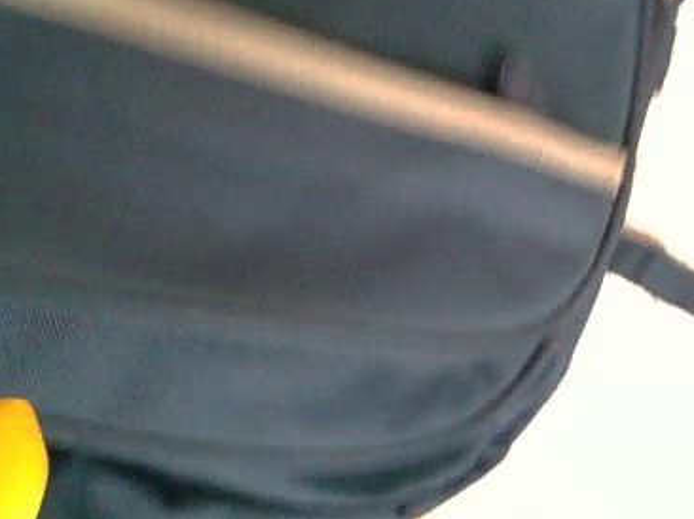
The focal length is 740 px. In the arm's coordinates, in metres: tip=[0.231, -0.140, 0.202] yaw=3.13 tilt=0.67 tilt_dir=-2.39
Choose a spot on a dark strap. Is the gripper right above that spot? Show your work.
Dark strap: at (641, 260)
Spot straight below the gripper: (230, 313)
Gap right in the image ≈ 0.240 m
Gap up in the image ≈ -0.022 m (measured parallel to the ground, though from here the point appears above the landing spot)
Image right, in the arm's axes = (cos(yaw), sin(yaw)) = (cos(3.13), sin(3.13)) = (-1.000, 0.012)
Image up, in the arm's axes = (-sin(yaw), cos(yaw)) = (-0.012, -1.000)
Move = gap right * image right + gap up * image up = 0.240 * (-1.000, 0.012) + (-0.022) * (-0.012, -1.000) = (-0.240, 0.025) m
New position = tip + move = (0.231, -0.140) + (-0.240, 0.025) = (-0.009, -0.115) m
Distance to move = sqrt((-0.240)^2 + 0.025^2) = 0.241 m
Lined up (within 0.02 m)? 0.241 >= 0.02, so no
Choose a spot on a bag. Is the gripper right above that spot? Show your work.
Bag: at (228, 35)
Spot straight below the gripper: (230, 313)
Gap right in the image ≈ 0.000 m
Gap up in the image ≈ 0.061 m
Image right, in the arm's axes = (cos(yaw), sin(yaw)) = (cos(3.13), sin(3.13)) = (-1.000, 0.012)
Image up, in the arm's axes = (-sin(yaw), cos(yaw)) = (-0.012, -1.000)
Move = gap right * image right + gap up * image up = 0.000 * (-1.000, 0.012) + 0.061 * (-0.012, -1.000) = (-0.001, -0.061) m
New position = tip + move = (0.231, -0.140) + (-0.001, -0.061) = (0.230, -0.201) m
Distance to move = sqrt((-0.001)^2 + (-0.061)^2) = 0.061 m
Lined up (within 0.02 m)? 0.061 >= 0.02, so no
